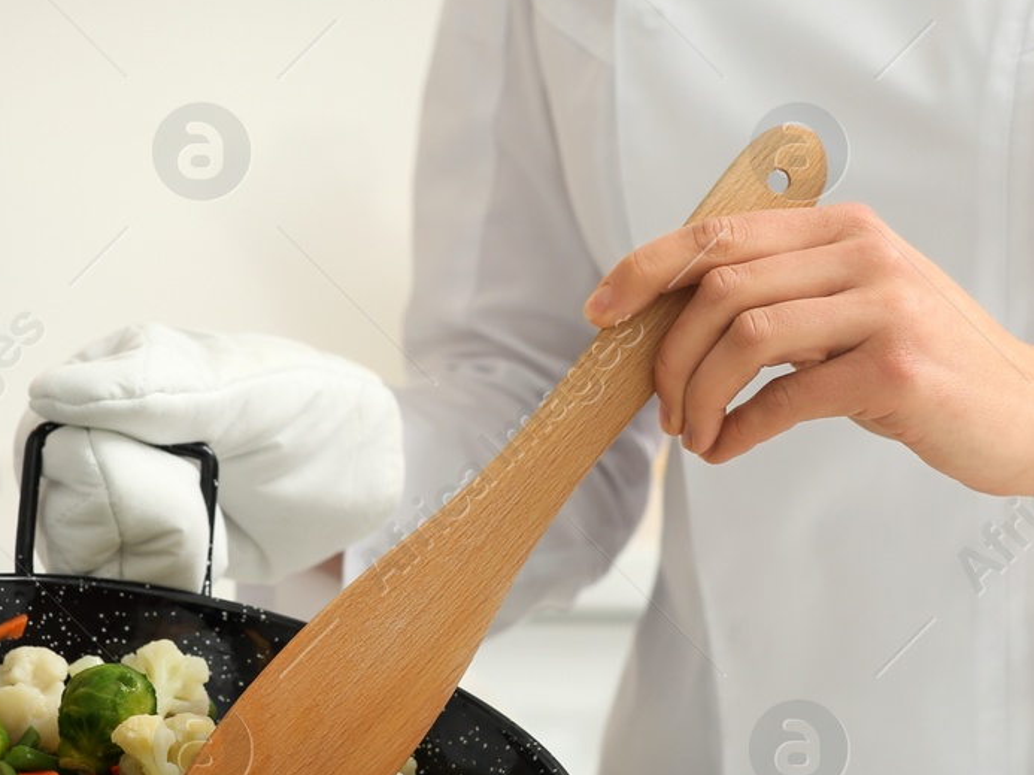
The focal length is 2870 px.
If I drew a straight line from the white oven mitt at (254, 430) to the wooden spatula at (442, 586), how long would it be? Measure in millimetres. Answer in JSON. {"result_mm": 141}
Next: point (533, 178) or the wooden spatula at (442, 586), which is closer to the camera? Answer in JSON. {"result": "wooden spatula at (442, 586)"}
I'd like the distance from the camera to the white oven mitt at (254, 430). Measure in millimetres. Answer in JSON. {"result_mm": 1018}
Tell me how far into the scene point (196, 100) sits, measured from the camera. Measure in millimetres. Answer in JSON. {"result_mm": 2229}
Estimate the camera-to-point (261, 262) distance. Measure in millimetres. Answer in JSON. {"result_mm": 2257}
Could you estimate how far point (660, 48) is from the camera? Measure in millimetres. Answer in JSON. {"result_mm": 1129}
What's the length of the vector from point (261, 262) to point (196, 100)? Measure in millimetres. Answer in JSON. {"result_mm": 136}
